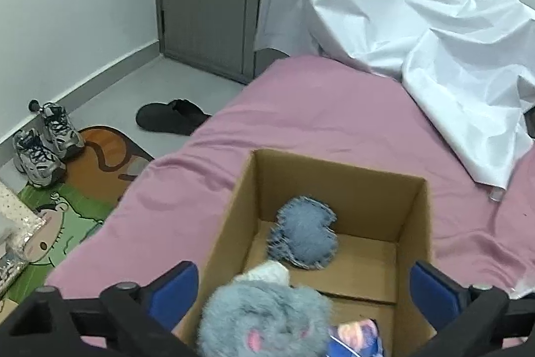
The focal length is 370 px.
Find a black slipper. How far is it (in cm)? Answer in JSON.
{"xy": [170, 117], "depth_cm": 110.6}
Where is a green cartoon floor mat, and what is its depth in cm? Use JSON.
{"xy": [60, 214], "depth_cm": 83.9}
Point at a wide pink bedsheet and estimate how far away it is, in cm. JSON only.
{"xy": [339, 124], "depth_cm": 48.8}
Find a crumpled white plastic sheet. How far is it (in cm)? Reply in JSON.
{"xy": [413, 10], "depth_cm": 65.6}
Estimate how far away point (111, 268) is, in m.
0.30
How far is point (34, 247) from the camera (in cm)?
75.1
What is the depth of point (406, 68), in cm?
56.9
